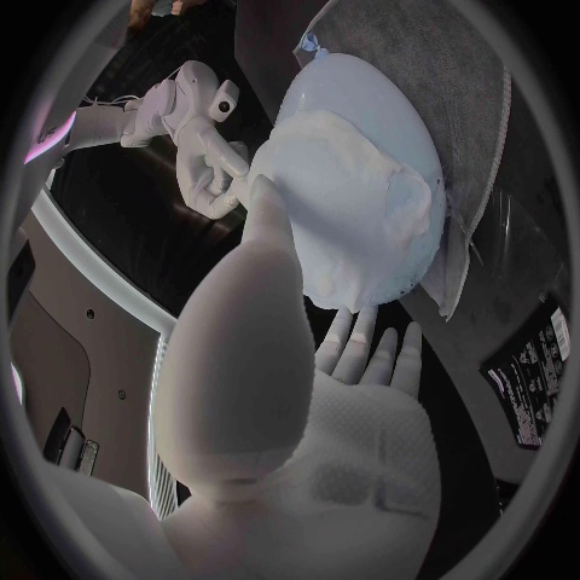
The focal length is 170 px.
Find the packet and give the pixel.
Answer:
[531, 358]

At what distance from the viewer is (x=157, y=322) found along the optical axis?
130.0 centimetres

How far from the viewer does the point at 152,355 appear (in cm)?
112.2

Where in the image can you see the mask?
(351, 212)

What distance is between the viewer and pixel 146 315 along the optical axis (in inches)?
47.78

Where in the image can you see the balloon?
(363,109)

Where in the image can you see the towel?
(474, 73)
